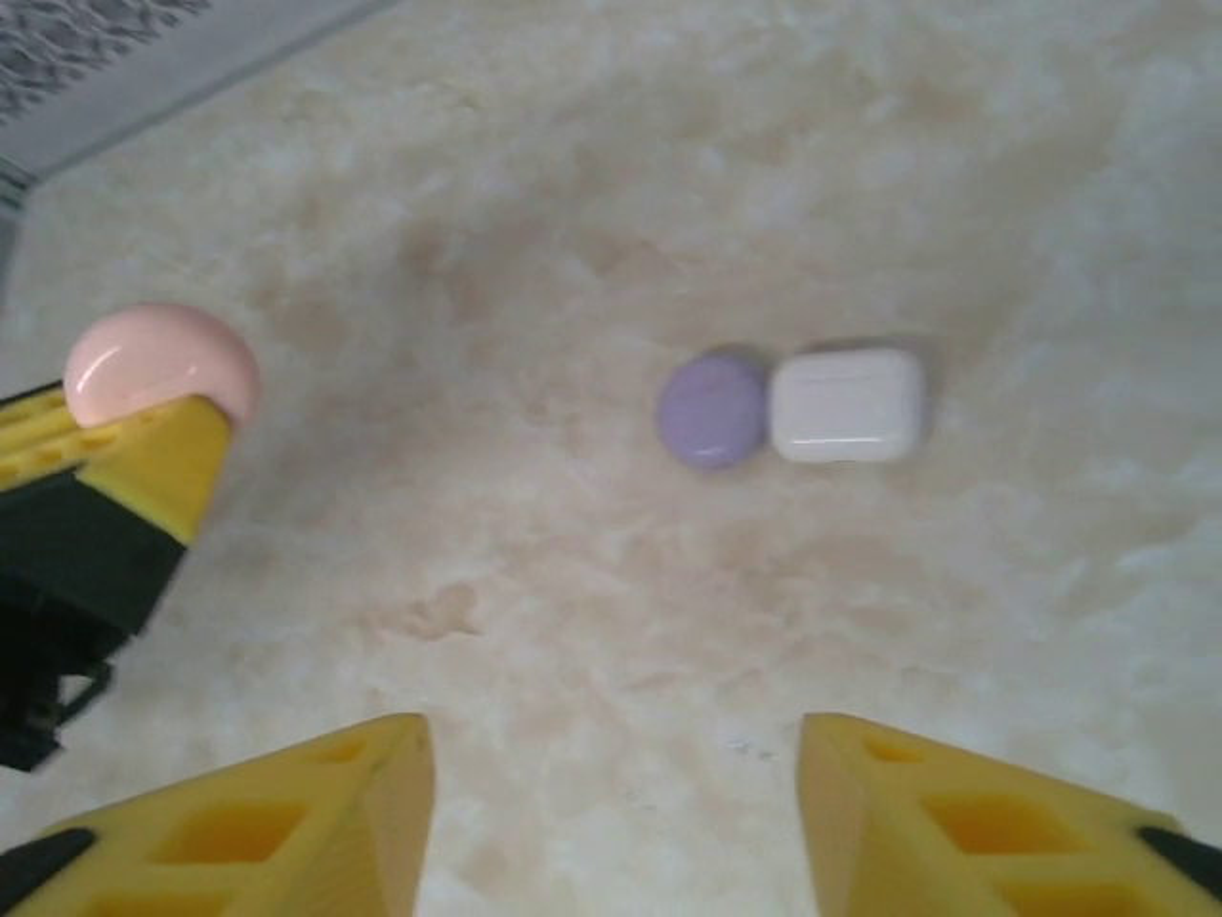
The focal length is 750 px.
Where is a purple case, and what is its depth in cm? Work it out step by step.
Location: (713, 407)
Edges: (712, 352), (712, 469)
Apparent size = 469 - 352 = 117 px
Physical size ≈ 5.0 cm
Depth = focal length * physical size / apparent size = 750 * 5.0 / 117 = 32.1 cm
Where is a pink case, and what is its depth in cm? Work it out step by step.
Location: (157, 363)
Edges: (161, 304), (162, 401)
Apparent size = sqrt((162 - 161)^2 + (401 - 304)^2) = 97 px
Physical size ≈ 2.7 cm
Depth = focal length * physical size / apparent size = 750 * 2.7 / 97 = 20.9 cm
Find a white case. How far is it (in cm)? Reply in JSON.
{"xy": [846, 404], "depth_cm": 28.7}
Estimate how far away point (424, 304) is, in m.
0.430
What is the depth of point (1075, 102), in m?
0.299
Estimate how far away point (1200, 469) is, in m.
0.249
